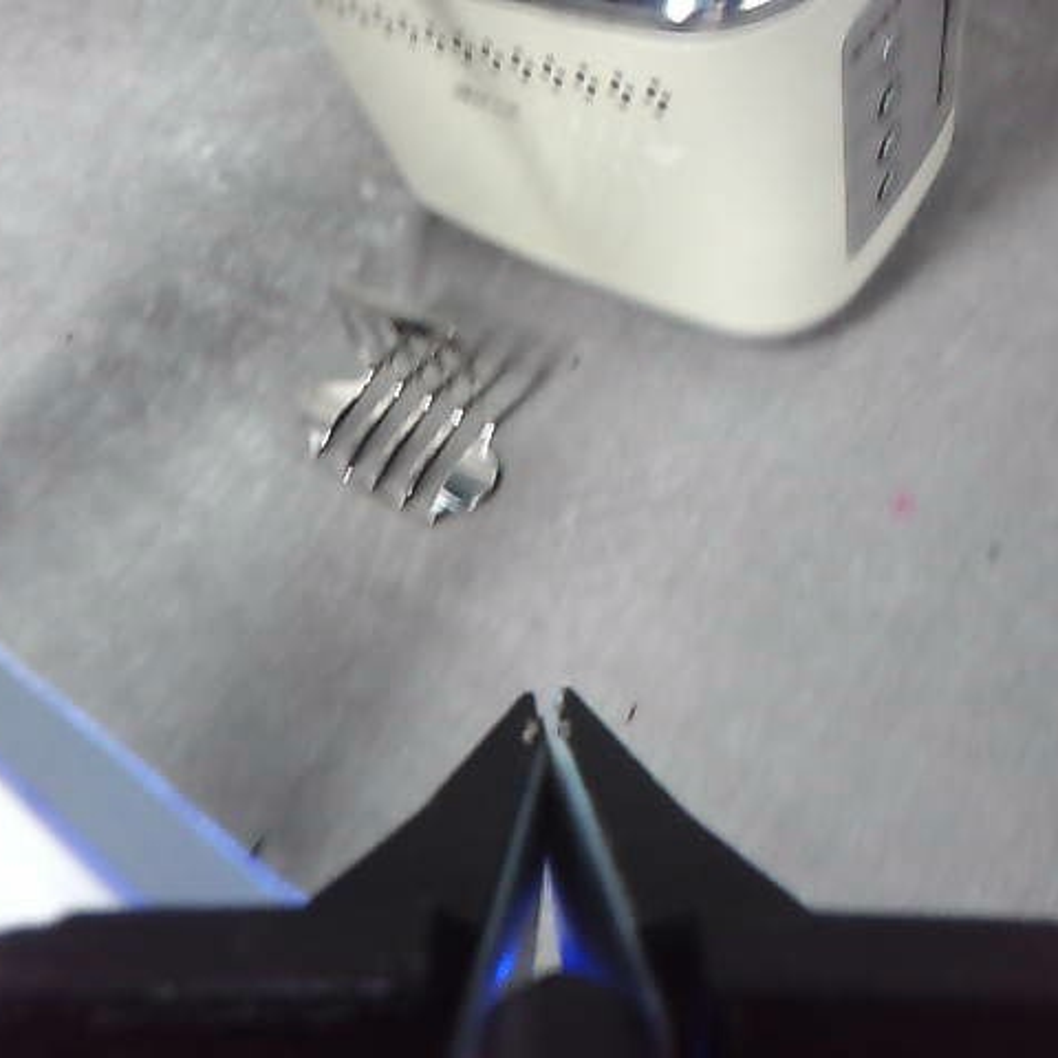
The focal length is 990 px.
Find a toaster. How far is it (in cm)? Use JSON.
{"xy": [719, 164], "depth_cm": 32.9}
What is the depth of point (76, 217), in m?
0.600
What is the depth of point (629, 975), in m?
0.078
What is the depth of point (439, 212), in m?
0.495
